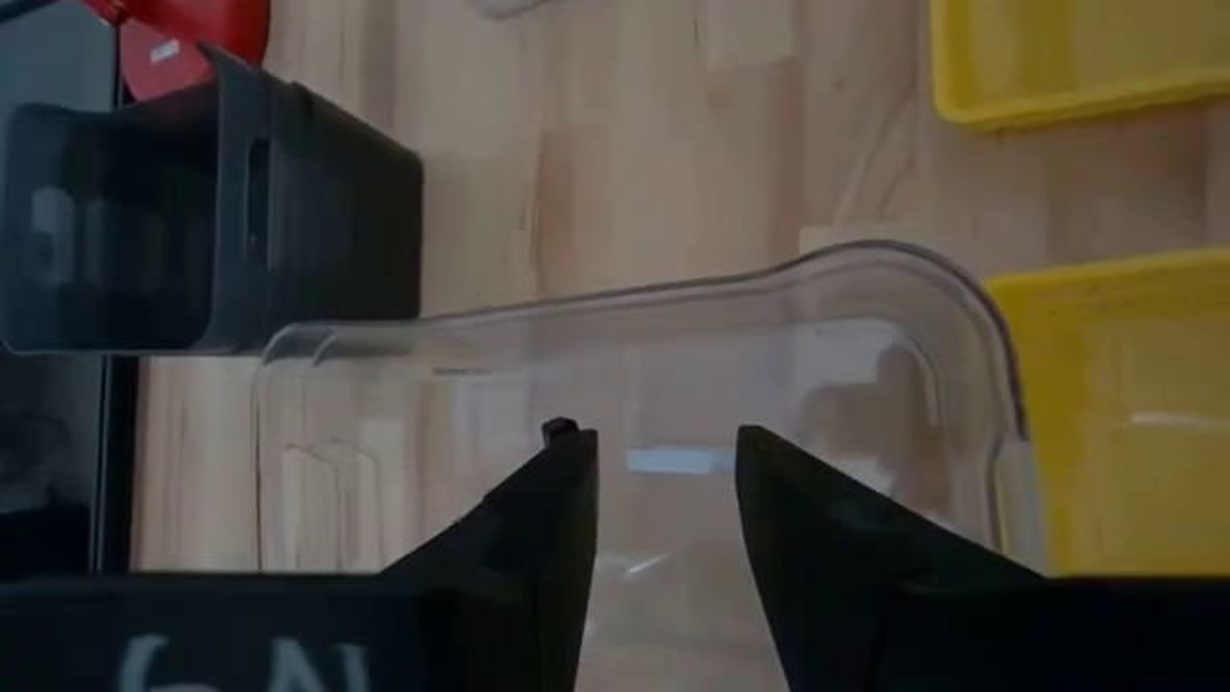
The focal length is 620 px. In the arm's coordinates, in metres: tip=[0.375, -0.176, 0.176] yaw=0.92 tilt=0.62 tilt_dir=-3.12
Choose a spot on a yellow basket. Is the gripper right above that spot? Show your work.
Yellow basket: pixel (1117, 323)
Spot straight below the gripper: (818, 439)
Gap right in the picture ≈ 0.115 m
Gap up in the picture ≈ 0.044 m
Picture right, in the arm's axes = (cos(yaw), sin(yaw)) = (cos(0.92), sin(0.92)) = (0.606, 0.796)
Picture up, in the arm's axes = (-sin(yaw), cos(yaw)) = (-0.796, 0.606)
Move = gap right · picture right + gap up · picture up = 0.115 · (0.606, 0.796) + 0.044 · (-0.796, 0.606) = (0.035, 0.118) m
New position = tip + move = (0.375, -0.176) + (0.035, 0.118) = (0.410, -0.058) m
Distance to move = √(0.035² + 0.118²) = 0.123 m
Lined up (within 0.02 m)? 0.123 ≥ 0.02, so no
